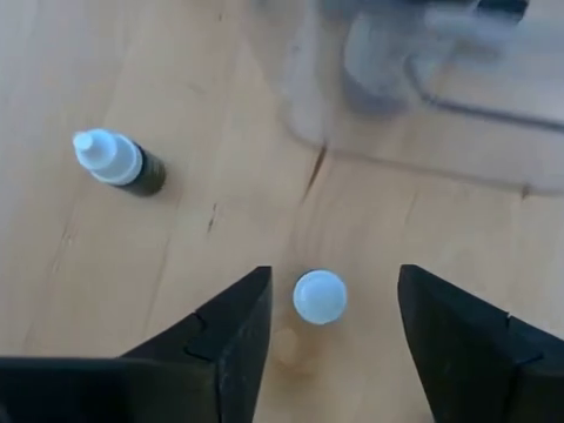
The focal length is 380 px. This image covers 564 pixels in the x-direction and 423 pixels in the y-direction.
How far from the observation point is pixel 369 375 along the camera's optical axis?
15.4 centimetres

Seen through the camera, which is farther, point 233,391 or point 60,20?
point 60,20

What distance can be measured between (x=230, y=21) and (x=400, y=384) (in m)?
0.18

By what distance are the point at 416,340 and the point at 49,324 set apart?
0.488 feet

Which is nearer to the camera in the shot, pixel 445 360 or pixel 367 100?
pixel 445 360

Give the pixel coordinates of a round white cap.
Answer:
(320, 297)

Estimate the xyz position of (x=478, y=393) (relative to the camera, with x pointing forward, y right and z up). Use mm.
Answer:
(64, 34, -31)

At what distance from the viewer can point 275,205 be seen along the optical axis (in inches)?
6.50

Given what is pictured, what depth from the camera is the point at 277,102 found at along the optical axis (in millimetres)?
171

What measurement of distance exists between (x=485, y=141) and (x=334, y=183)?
0.07 meters

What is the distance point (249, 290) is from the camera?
0.09m

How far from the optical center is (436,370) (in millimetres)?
80

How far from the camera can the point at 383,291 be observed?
0.16 m

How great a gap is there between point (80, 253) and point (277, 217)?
86 mm

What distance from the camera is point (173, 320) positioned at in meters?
0.16

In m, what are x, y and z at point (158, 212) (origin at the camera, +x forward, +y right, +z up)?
(0.166, -0.054, 0.000)

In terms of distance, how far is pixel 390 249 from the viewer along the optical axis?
0.16m

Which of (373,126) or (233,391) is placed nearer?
(233,391)
